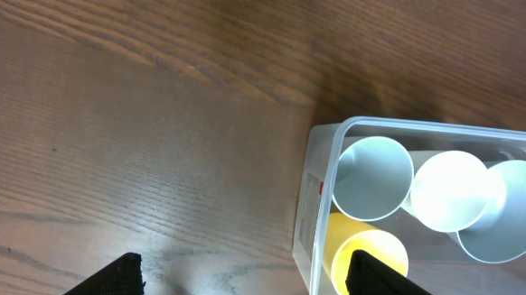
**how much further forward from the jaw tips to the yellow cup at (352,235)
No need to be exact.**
0.14 meters.

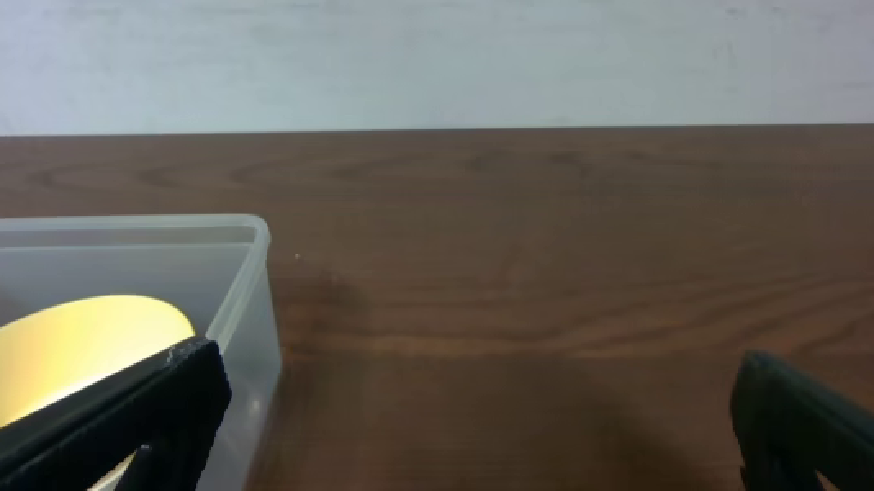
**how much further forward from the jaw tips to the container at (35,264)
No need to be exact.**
0.17 meters.

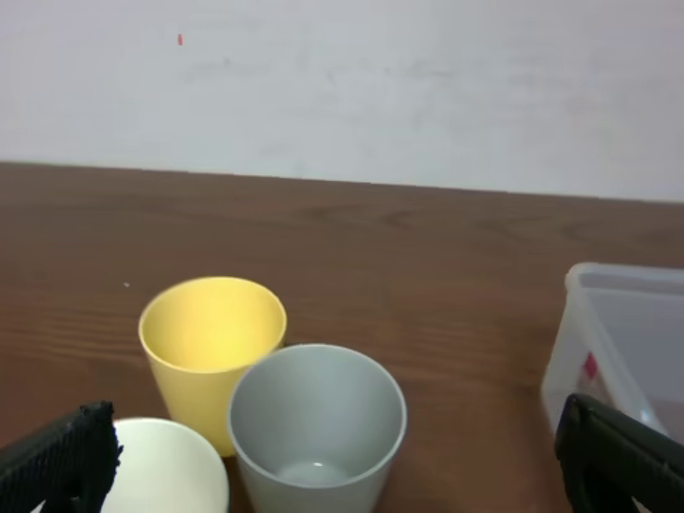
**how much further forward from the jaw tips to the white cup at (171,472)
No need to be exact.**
0.06 meters.

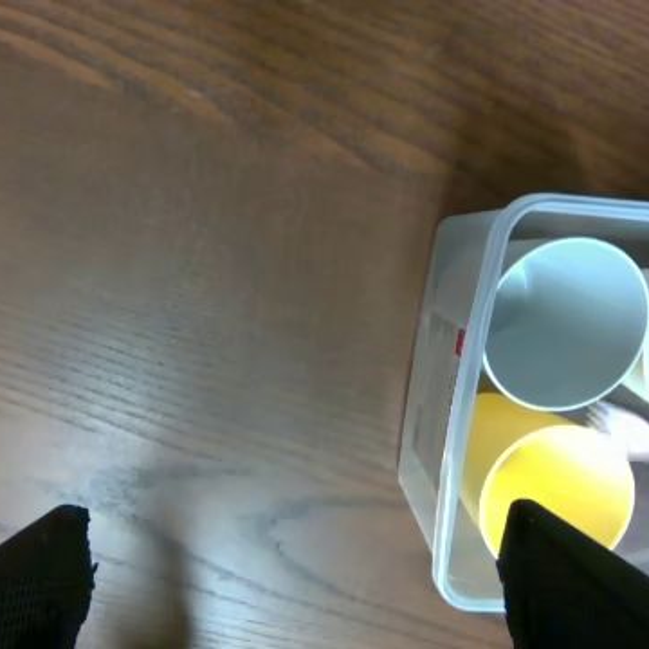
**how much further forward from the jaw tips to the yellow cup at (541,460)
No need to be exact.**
0.15 meters.

